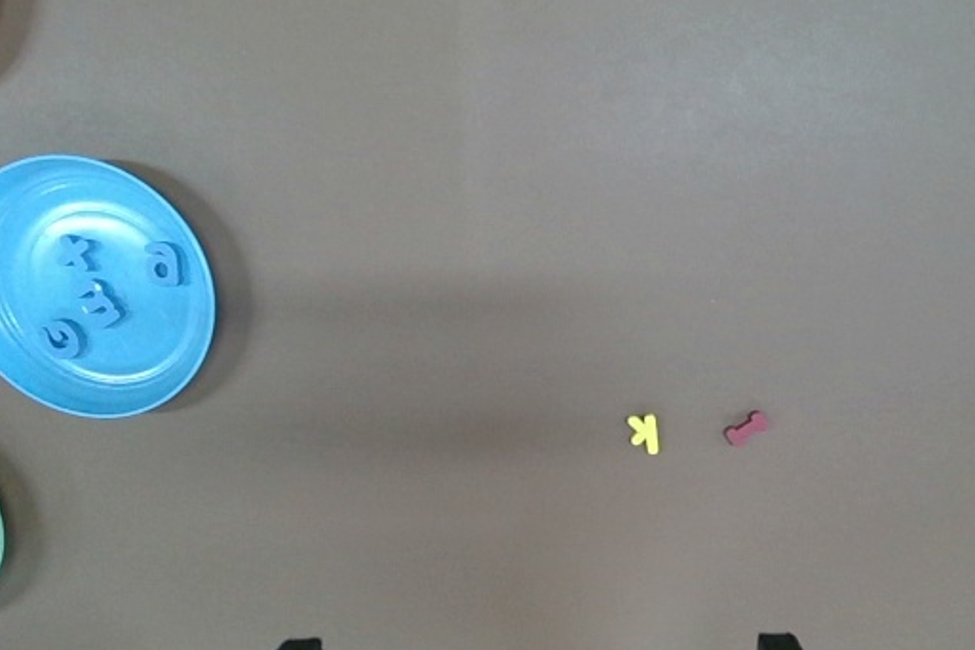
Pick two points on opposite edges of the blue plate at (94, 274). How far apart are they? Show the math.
Physical size: about 19.6 cm
Edges: (95, 162), (95, 417)
Size in pixels = 417 - 162 = 255 px
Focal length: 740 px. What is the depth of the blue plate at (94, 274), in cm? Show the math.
Distance from the camera = focal length * physical size / size in pixels = 740 * 19.6 / 255 = 56.9 cm
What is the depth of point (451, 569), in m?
0.63
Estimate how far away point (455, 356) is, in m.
0.58
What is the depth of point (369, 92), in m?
0.53
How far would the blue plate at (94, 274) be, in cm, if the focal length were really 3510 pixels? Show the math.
Distance from the camera = focal length * physical size / size in pixels = 3510 * 19.6 / 255 = 269.8 cm
